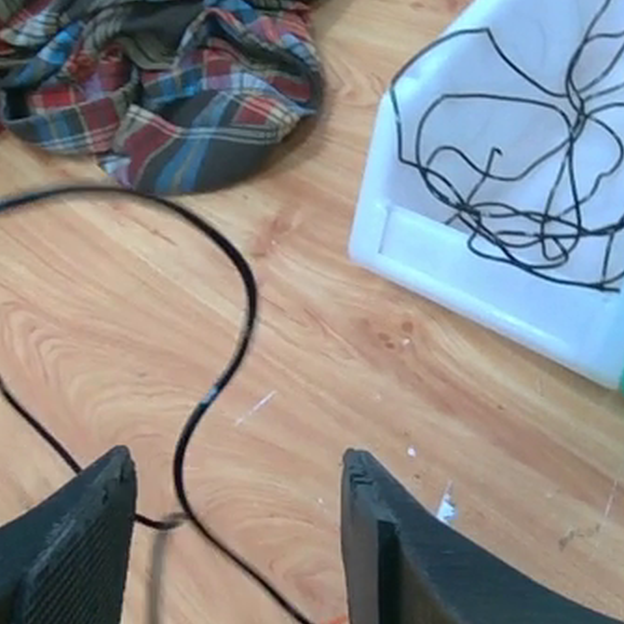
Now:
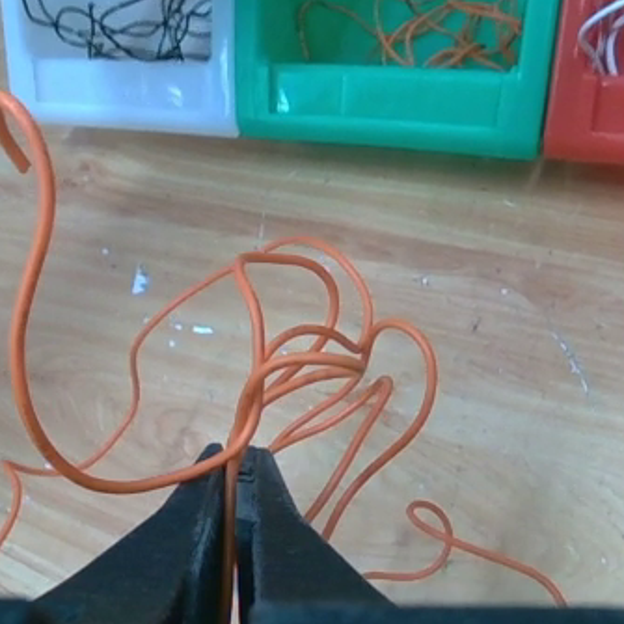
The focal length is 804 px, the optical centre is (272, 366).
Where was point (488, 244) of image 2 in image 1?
out of view
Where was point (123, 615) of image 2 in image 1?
on the gripper
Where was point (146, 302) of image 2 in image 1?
hidden
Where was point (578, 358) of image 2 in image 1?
out of view
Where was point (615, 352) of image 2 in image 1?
out of view
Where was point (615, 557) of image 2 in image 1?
out of view
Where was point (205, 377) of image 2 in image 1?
out of view
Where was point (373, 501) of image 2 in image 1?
out of view
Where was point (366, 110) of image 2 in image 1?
out of view
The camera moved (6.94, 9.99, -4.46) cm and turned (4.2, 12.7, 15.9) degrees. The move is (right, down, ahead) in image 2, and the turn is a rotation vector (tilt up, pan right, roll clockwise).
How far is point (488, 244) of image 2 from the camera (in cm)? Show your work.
Same point in image 1: out of view, so can't triangulate
Depth by eye ≈ 30.2 cm
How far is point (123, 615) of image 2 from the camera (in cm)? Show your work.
Same point in image 1: it moves with the camera, so can't triangulate
Depth by eye ≈ 7.3 cm
